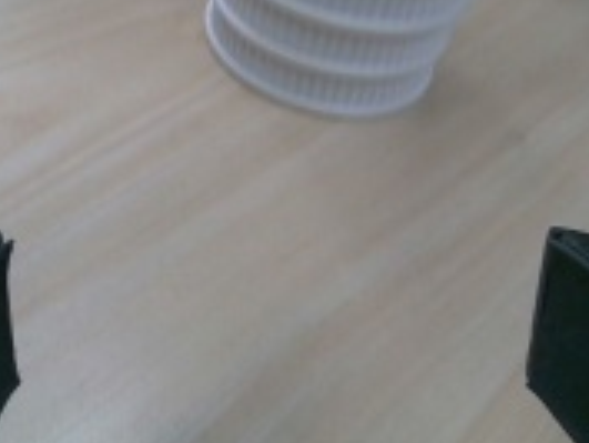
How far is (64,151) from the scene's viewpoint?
7.47 inches

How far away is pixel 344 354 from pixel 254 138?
0.238 feet

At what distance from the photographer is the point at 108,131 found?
7.82 inches

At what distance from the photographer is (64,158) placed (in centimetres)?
18.9

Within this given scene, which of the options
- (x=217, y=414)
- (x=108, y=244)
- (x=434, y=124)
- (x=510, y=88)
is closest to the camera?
(x=217, y=414)

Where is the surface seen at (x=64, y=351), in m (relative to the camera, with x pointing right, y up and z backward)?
(-0.050, -0.028, -0.153)

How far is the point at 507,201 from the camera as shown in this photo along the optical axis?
8.61 inches

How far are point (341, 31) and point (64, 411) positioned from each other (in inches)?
4.79

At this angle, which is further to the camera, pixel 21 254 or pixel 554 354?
pixel 21 254

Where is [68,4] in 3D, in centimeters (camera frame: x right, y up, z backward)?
(-7.5, 7.2, -23.2)

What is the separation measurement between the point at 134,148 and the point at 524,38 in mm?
160

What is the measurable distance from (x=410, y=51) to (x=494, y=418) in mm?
104

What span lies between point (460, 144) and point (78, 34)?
12.4 cm

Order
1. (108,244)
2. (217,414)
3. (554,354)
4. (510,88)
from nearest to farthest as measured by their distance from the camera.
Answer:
(554,354) < (217,414) < (108,244) < (510,88)

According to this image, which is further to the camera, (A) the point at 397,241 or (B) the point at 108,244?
(A) the point at 397,241

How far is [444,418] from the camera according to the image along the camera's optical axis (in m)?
0.166

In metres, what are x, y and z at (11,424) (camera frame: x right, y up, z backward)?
(-0.057, -0.041, -0.139)

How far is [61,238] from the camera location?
0.171 meters

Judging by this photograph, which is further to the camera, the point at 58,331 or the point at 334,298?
the point at 334,298

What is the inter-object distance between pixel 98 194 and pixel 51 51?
0.060 metres

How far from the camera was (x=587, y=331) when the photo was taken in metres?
0.090

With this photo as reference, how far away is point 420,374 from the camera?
172 millimetres

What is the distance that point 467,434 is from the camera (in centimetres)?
16.5
